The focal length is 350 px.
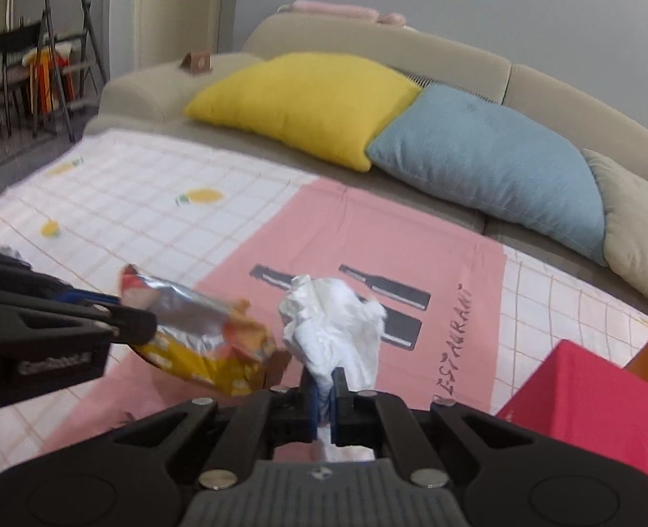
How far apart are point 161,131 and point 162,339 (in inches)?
27.80

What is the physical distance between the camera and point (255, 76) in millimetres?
666

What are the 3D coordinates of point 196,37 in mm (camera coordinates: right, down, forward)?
(-1016, -1850, 2380)

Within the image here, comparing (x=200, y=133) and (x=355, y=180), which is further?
(x=200, y=133)

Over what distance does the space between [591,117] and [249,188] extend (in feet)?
3.704

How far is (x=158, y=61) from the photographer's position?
2141 millimetres

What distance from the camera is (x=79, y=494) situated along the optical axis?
41 millimetres

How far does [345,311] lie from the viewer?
14.4cm

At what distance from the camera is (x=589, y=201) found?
18.80 inches

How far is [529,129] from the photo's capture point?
599mm

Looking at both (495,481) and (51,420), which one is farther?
(51,420)

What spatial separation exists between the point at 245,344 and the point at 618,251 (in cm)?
55.0

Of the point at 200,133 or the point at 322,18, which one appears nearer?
the point at 200,133

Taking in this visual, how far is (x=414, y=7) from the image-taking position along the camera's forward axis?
1100mm

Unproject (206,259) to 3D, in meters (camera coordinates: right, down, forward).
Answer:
(-0.126, -0.006, 0.375)

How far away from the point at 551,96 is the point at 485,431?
125.5cm

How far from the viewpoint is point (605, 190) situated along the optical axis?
0.514 metres
